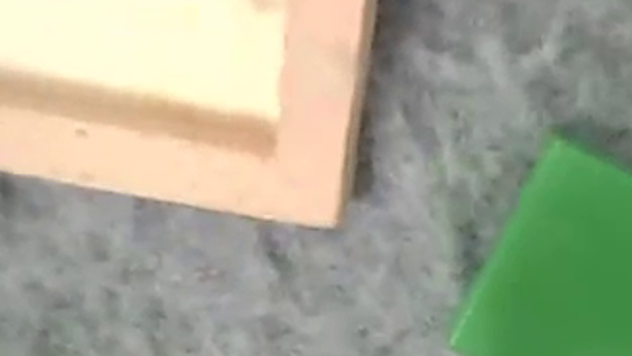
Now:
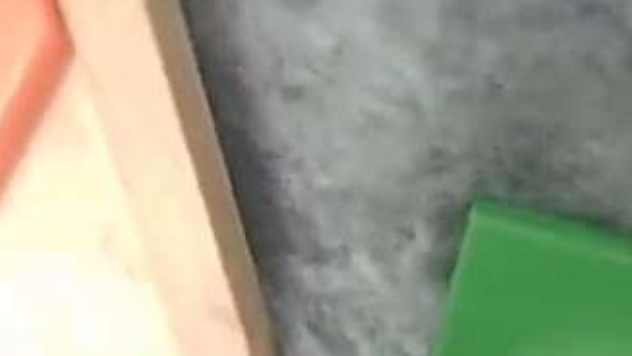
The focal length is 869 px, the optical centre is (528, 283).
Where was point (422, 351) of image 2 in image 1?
[496, 170]
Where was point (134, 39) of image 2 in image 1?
out of view
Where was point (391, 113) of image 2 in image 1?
out of view
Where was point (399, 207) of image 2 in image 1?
[528, 19]
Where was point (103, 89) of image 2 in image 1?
out of view
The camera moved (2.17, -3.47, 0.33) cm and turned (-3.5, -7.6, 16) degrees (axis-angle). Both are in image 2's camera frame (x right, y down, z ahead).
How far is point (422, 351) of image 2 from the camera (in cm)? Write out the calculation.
In image 1: (496, 170)
Lens distortion: small
Corrected for the turn = (496, 170) rotated by (3.5, 7.6, -16) degrees = (573, 113)
Parallax in y = 113 - 351 = -238 px
Pixels from centre = 113 - 283 = -170 px
Depth = (focal length * move down - pixels from centre * move ahead) / parallax = (869 * (-3.47) - (-170) * 0.33) / (-238) = (-3015.43 - (-56.1)) / (-238) = -2959.33 / (-238) = 12.4 cm
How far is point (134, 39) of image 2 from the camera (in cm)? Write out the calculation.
In image 1: out of view, so can't triangulate
Estimated depth ≈ 9.8 cm
